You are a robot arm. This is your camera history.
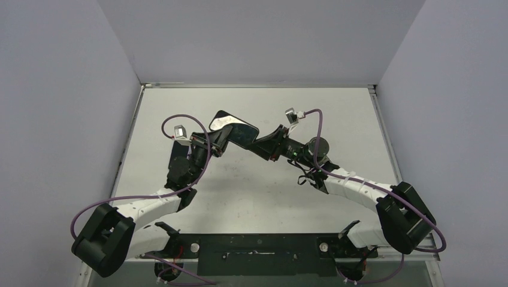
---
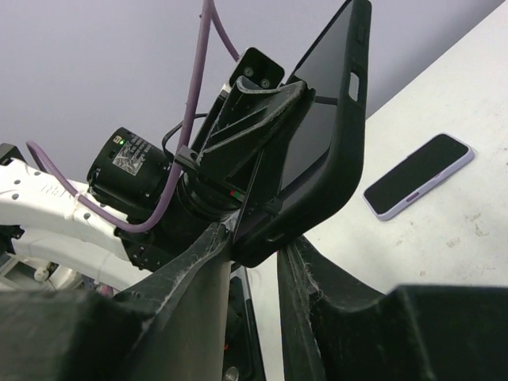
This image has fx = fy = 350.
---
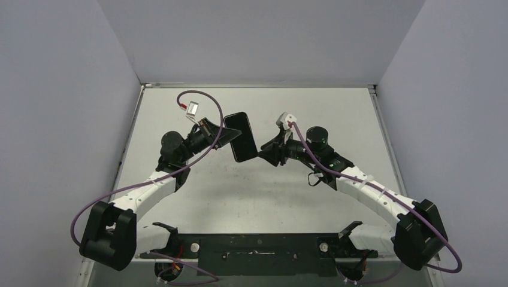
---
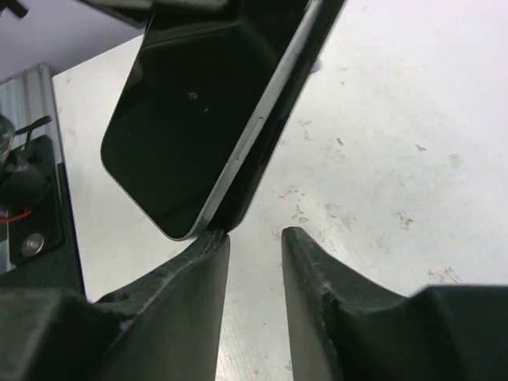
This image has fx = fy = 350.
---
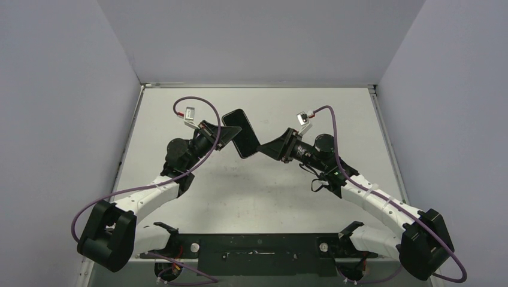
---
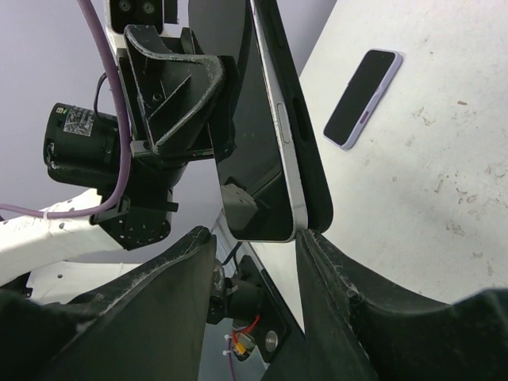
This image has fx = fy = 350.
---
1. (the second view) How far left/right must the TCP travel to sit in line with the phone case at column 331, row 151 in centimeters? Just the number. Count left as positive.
-2.4
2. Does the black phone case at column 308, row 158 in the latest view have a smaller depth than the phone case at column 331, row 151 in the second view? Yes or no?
No.
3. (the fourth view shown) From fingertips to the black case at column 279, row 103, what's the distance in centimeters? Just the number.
5.7
